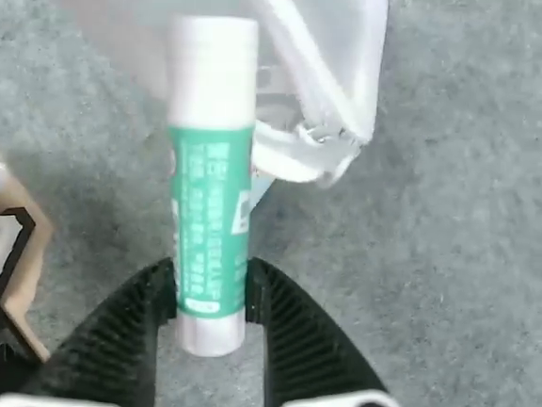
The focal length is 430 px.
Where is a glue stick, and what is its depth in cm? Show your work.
Pixel: (214, 175)
Edges: (209, 356), (213, 16)
Apparent span = sqrt((213 - 209)^2 + (356 - 16)^2) = 340 px
True span: about 9.3 cm
Distance from the camera = focal length * true span / apparent span = 430 * 9.3 / 340 = 11.8 cm
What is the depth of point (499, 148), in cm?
28.1
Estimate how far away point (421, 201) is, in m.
0.282
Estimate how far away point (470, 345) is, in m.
0.294
